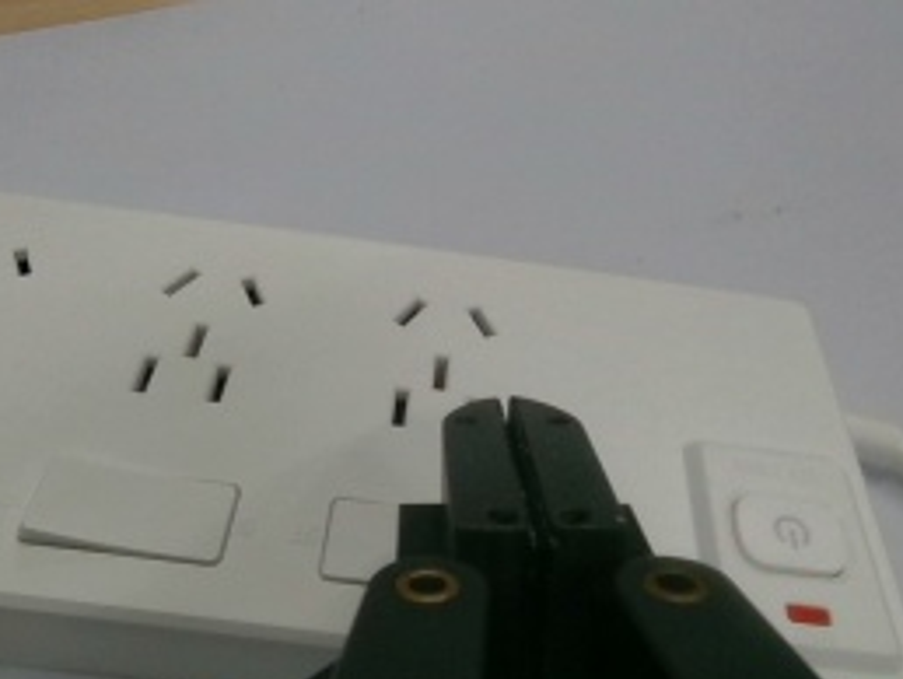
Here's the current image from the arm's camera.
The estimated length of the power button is 1.8 cm.
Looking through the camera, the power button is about 12.1 cm away.
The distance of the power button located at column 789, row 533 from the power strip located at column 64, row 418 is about 11.8 cm.
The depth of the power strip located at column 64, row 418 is 12.3 cm.
